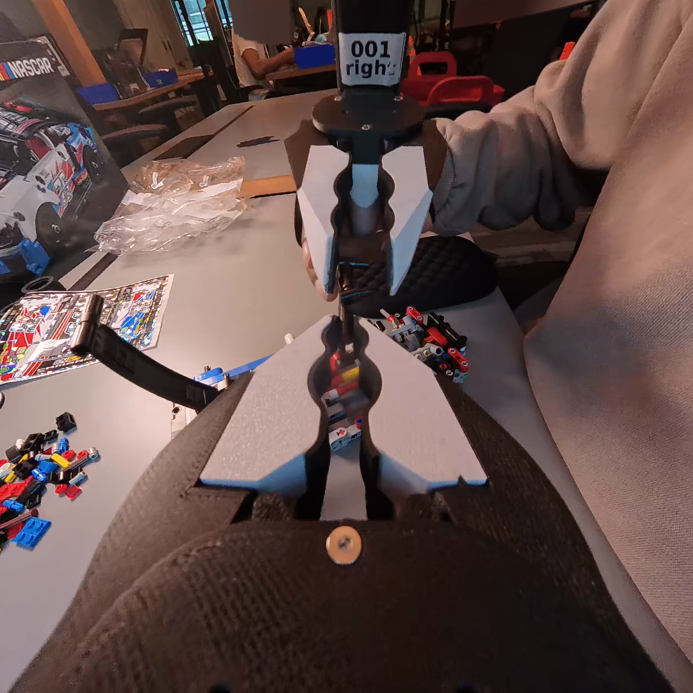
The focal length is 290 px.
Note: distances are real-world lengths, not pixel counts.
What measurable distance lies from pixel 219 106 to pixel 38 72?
4316 millimetres

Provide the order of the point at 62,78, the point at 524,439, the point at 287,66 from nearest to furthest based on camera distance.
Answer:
the point at 524,439
the point at 62,78
the point at 287,66

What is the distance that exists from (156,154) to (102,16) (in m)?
5.404

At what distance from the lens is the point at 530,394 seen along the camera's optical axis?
0.240m

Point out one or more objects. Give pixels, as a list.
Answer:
- sticker sheet [75, 322]

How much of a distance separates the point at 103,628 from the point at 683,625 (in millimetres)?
226

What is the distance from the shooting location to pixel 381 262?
36.2cm

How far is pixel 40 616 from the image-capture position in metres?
0.180

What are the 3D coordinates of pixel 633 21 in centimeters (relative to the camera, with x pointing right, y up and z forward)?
(20.2, 22.8, 20.4)

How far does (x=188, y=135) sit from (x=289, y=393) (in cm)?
129.4

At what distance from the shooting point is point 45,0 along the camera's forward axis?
2.575 metres

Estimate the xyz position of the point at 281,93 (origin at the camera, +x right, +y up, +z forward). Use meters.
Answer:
(-0.528, 2.054, 2.359)

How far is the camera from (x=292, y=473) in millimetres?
67

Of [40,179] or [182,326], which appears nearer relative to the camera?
[182,326]

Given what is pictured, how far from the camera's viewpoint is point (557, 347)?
208 millimetres

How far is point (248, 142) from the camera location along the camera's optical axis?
821 mm

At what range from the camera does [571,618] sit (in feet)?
0.139

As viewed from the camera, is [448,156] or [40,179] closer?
[448,156]
